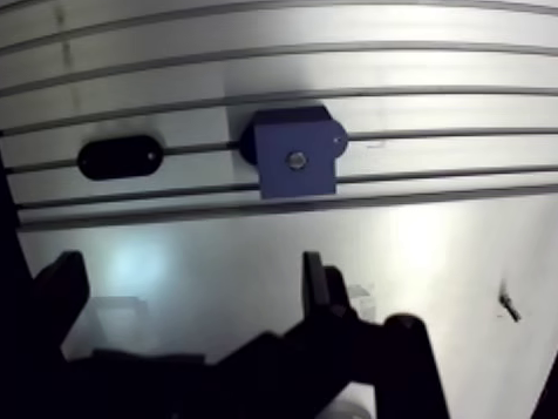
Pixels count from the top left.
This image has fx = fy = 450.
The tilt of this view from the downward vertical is 22°.
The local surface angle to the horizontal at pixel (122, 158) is 13°.
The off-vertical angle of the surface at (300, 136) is 87°.
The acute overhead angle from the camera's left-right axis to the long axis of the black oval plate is 2°.
